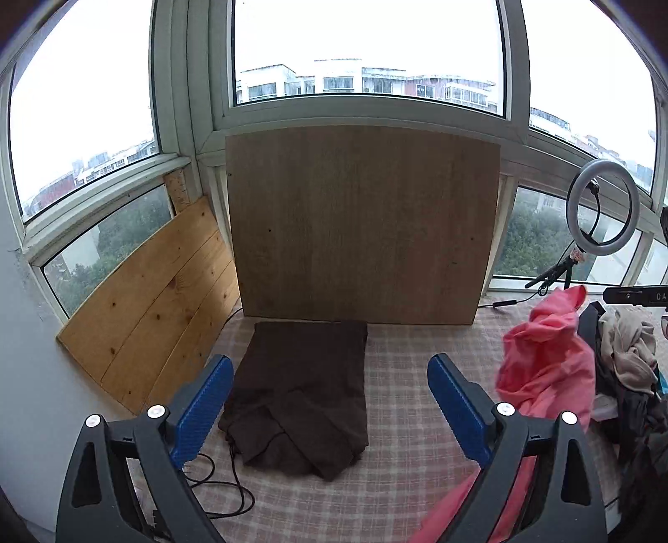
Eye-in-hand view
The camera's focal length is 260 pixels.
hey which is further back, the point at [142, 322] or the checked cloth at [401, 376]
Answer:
checked cloth at [401, 376]
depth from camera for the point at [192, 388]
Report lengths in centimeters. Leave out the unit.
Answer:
8
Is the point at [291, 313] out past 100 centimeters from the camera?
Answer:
no
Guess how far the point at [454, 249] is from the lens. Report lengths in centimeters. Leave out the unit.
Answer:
47
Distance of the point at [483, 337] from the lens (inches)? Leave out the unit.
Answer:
20
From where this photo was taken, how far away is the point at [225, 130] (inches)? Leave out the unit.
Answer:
17
